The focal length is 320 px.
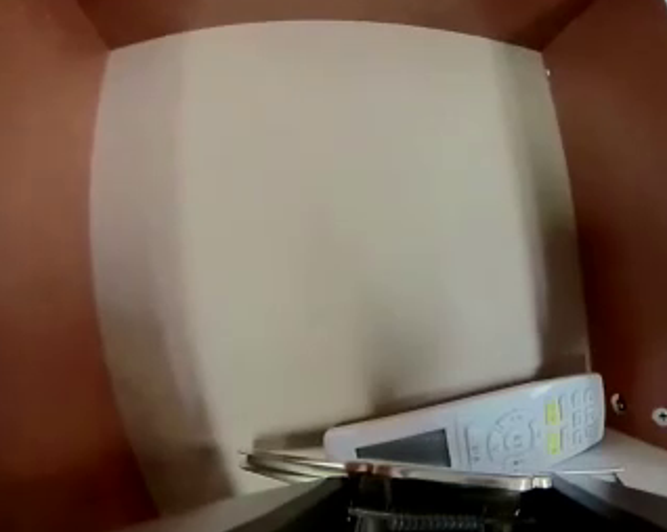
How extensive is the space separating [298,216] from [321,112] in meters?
0.06

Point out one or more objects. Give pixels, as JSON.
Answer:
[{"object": "white remote control", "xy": [477, 428]}]

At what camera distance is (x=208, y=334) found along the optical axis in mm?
152

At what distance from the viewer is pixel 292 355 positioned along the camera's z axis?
0.15m

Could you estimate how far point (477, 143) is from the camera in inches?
6.56

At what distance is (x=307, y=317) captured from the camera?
15.3cm

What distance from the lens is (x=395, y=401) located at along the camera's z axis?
0.15m

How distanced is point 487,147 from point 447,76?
4.9 cm

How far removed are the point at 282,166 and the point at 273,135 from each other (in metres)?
0.02

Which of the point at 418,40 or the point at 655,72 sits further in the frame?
the point at 418,40

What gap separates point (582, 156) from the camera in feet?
0.51

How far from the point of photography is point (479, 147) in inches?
6.55

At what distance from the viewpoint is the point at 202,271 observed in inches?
6.16

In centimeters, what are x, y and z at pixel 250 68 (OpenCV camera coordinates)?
(-4.8, -10.4, 16.7)

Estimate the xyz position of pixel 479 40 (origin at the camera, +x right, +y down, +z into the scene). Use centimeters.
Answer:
(7.9, -14.8, 17.3)

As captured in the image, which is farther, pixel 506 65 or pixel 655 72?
pixel 506 65

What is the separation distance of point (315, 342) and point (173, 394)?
74 mm
